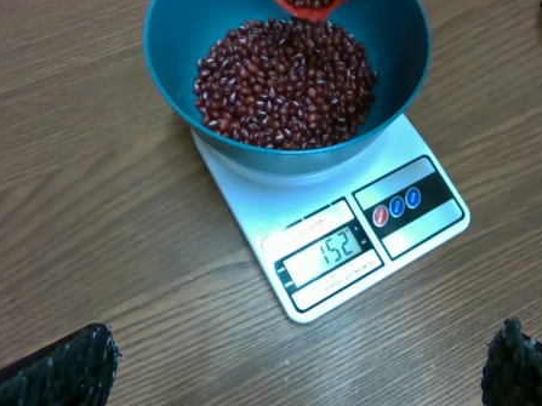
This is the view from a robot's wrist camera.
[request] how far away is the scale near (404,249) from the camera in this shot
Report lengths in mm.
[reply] 266
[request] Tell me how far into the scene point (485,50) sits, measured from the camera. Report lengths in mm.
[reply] 348
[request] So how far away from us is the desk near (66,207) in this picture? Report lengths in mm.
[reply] 303
